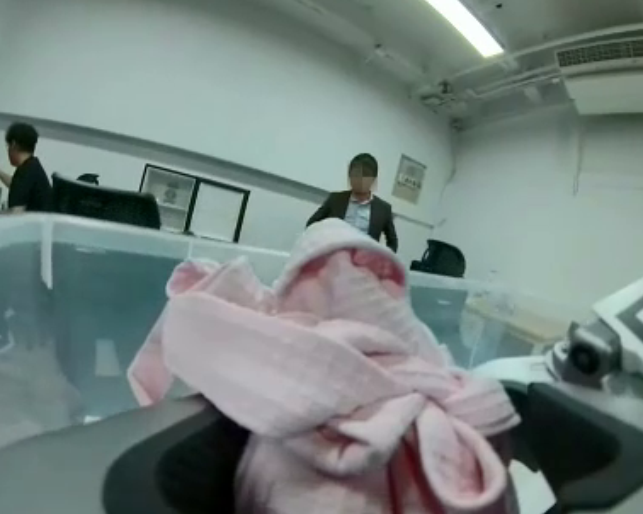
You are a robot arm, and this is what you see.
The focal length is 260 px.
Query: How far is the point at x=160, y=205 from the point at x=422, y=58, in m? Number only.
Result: 2.867
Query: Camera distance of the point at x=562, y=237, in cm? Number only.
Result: 172.2
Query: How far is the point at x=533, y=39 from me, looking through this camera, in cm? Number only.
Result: 143.1
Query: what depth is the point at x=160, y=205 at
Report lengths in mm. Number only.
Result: 1902
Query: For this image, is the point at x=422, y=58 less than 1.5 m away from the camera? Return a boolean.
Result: False
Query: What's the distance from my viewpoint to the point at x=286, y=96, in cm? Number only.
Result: 237.4
